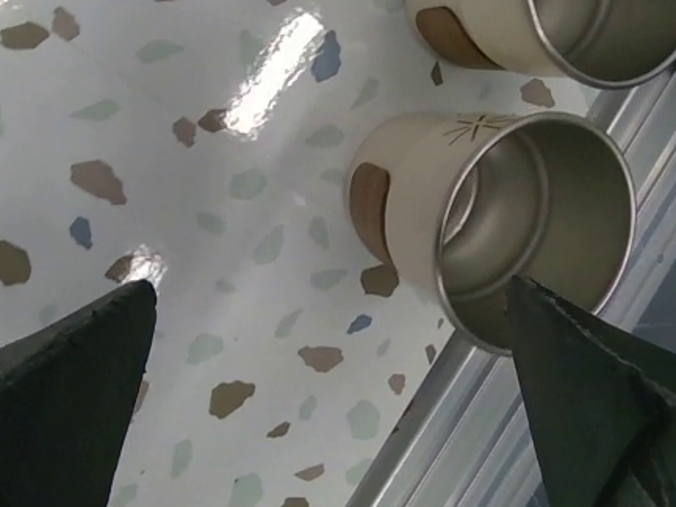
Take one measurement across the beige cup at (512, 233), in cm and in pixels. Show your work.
Actual size: about 9.6 cm
Opposite edges: (359, 233), (632, 233)
Apparent size = 632 - 359 = 273 px
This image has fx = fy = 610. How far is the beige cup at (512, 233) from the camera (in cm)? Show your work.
Distance = focal length * actual size / apparent size = 610 * 9.6 / 273 = 21.5 cm
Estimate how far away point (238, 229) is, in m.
0.23
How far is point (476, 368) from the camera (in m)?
0.29
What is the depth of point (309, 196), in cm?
24.3
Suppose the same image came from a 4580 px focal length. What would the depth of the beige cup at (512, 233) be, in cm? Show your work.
Distance = focal length * actual size / apparent size = 4580 * 9.6 / 273 = 161.1 cm
